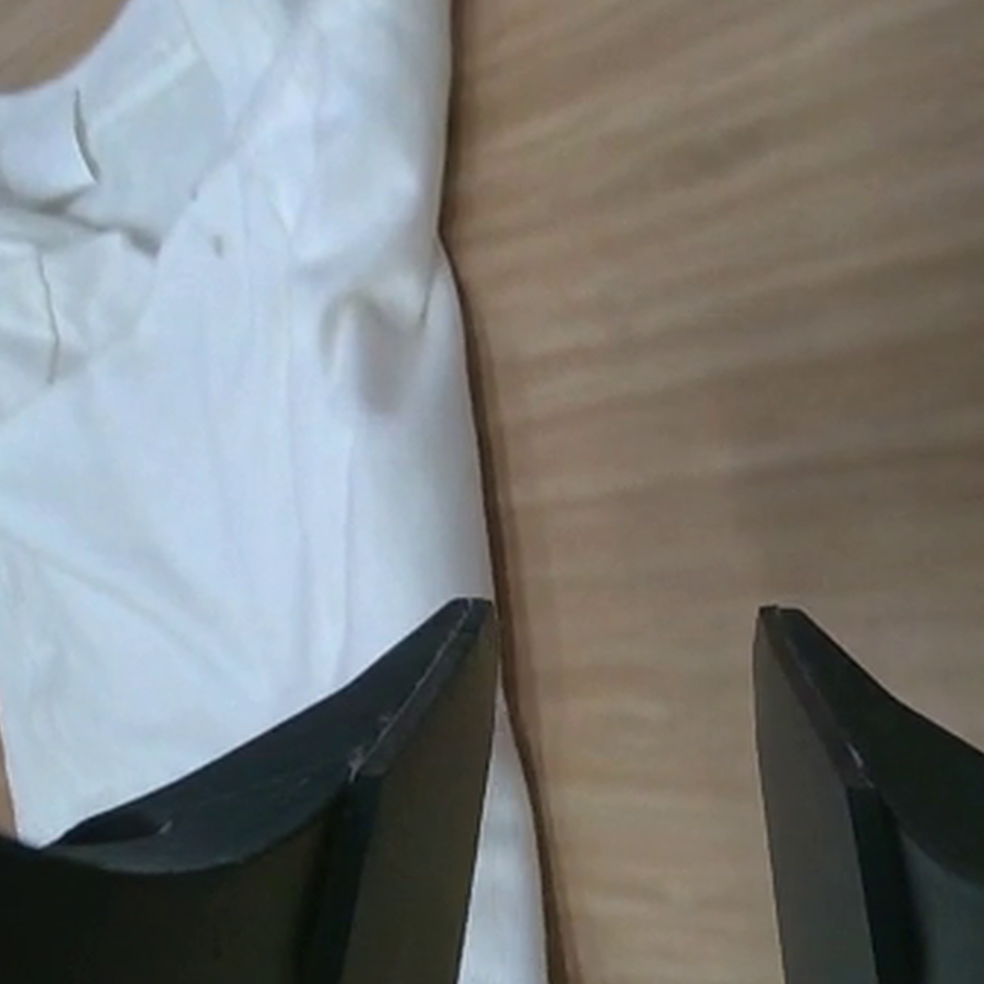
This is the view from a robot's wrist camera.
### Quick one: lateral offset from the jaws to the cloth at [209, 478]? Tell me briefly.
10.2cm left, roughly.

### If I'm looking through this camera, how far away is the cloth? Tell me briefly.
27.7cm.

